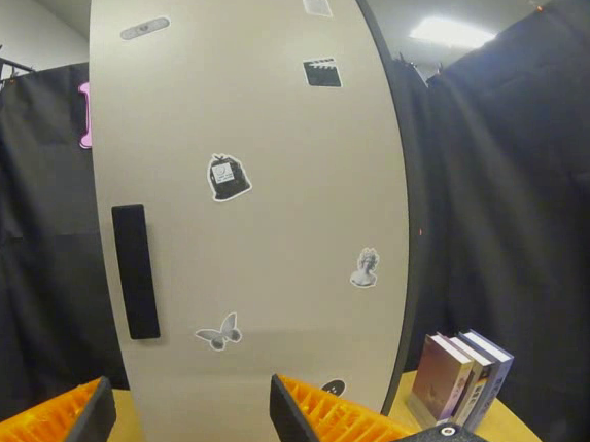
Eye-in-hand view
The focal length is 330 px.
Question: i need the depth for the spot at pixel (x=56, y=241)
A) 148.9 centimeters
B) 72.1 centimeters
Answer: B

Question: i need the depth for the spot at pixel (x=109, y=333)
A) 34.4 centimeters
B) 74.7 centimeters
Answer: B

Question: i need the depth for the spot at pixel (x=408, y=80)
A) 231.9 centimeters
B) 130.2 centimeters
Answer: B

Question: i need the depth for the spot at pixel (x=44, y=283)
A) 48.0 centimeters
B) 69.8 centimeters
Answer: B

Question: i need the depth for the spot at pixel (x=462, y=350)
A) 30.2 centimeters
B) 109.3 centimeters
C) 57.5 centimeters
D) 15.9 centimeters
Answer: C

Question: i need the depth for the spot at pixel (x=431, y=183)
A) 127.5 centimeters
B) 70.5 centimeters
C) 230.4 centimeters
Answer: A

